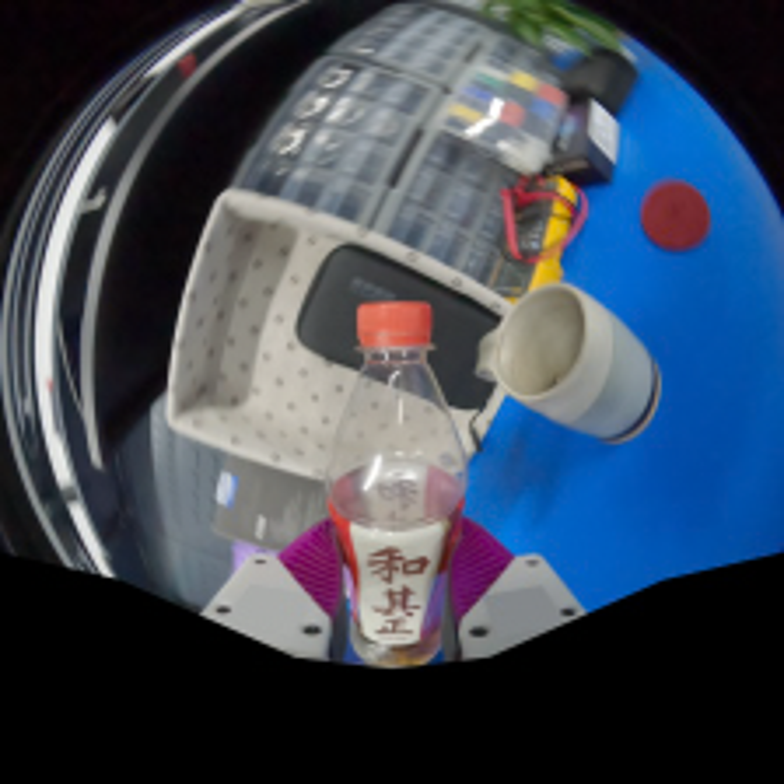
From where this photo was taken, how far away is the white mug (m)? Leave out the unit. 0.19
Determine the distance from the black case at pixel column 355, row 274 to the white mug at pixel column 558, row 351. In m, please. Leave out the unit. 0.17
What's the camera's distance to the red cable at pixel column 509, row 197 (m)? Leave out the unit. 0.30
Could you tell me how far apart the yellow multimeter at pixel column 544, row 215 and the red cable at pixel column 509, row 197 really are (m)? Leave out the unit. 0.06
